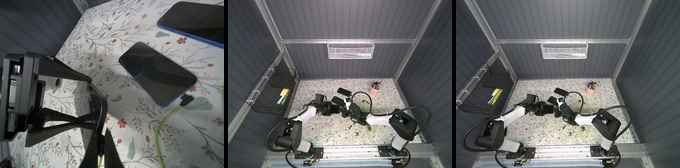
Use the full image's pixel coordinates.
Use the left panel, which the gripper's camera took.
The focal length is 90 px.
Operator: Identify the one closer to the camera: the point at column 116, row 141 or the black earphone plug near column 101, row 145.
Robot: The black earphone plug near column 101, row 145, I think.
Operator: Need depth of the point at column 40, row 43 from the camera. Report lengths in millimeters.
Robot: Its depth is about 447 millimeters.
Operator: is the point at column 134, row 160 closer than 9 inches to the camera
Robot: Yes.
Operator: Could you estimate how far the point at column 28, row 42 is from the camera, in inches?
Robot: The depth is 16 inches.
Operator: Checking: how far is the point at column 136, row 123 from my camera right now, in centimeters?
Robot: The point at column 136, row 123 sits about 18 centimeters away.
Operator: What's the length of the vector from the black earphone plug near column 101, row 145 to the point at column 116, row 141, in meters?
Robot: About 0.12 meters apart.
